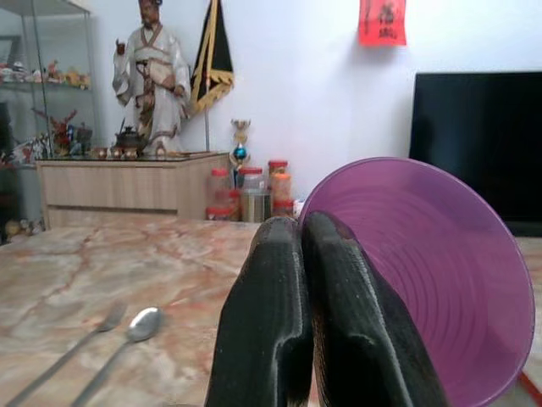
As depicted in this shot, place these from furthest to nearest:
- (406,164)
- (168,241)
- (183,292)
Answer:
1. (168,241)
2. (183,292)
3. (406,164)

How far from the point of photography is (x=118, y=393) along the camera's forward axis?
35.1 centimetres

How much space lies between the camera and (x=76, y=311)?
51.4 centimetres

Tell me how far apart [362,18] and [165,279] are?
4.766ft

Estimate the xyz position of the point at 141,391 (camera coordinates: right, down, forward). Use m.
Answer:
(-0.139, 0.198, 0.356)

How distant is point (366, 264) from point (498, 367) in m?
0.06

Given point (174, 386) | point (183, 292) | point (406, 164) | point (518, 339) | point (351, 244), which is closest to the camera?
point (351, 244)

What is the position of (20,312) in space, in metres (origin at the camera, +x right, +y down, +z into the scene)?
(-0.383, 0.166, 0.512)

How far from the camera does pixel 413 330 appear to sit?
0.06 metres

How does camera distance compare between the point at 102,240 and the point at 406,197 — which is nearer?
the point at 406,197

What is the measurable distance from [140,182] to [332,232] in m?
1.25

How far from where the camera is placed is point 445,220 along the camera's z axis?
0.13m

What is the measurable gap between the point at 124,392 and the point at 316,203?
351 mm

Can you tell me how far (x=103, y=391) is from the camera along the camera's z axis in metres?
0.35

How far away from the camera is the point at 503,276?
0.365 feet

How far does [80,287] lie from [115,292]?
0.237 ft

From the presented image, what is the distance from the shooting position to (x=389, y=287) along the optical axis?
0.07 m

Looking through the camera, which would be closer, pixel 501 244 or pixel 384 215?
pixel 501 244

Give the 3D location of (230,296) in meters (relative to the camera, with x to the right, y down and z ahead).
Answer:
(-0.008, 0.018, 0.066)

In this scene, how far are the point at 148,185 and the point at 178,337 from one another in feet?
2.86

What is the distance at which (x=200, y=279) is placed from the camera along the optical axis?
63.4cm

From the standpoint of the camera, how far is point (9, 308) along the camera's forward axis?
52.3cm

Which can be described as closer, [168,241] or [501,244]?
[501,244]
